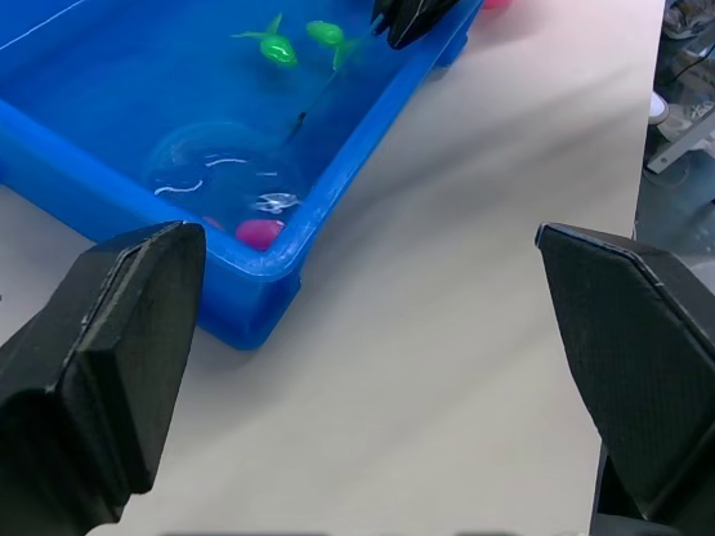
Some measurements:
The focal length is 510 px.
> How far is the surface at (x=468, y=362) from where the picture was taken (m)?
About 0.253 meters.
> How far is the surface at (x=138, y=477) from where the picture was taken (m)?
About 0.067 meters.
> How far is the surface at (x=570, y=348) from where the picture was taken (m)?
About 0.089 meters.
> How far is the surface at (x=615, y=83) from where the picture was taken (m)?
About 0.435 meters.
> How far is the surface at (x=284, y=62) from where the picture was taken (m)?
About 0.289 meters.
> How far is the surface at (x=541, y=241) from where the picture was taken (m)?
About 0.099 meters.
